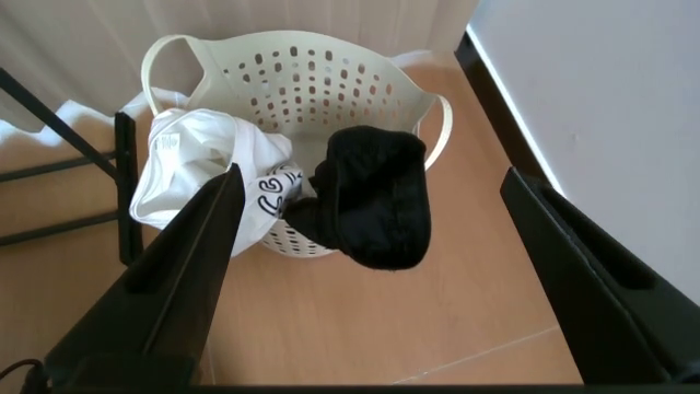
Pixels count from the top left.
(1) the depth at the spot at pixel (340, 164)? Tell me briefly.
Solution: Estimated at 52.8 centimetres.
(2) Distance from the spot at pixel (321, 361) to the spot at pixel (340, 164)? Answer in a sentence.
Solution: They're about 43.8 centimetres apart.
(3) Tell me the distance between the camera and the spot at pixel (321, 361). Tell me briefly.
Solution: Depth: 73.0 centimetres.
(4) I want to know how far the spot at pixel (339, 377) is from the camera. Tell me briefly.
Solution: Roughly 72.0 centimetres.
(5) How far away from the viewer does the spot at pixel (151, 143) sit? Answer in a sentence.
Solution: The depth is 49.0 centimetres.
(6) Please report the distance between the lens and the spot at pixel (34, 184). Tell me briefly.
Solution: Estimated at 83.9 centimetres.
